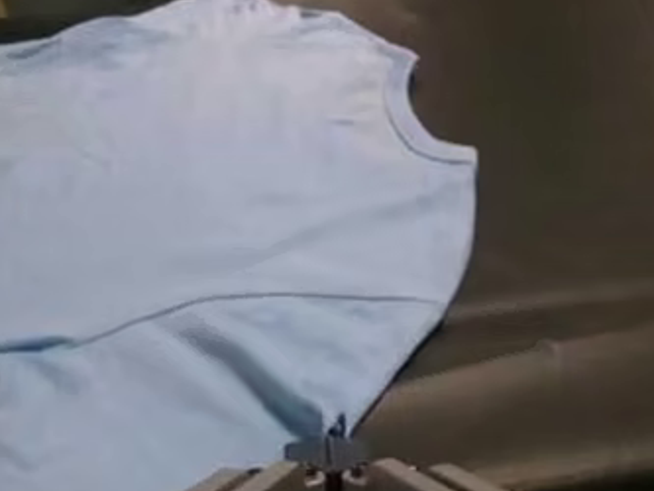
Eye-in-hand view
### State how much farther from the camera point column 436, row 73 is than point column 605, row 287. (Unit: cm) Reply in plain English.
Looks like 18.8 cm.

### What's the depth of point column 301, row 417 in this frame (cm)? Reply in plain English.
Maybe 25.4 cm.

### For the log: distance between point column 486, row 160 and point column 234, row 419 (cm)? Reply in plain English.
Just about 23.1 cm.

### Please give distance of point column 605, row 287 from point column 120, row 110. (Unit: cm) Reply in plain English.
The distance is about 34.3 cm.

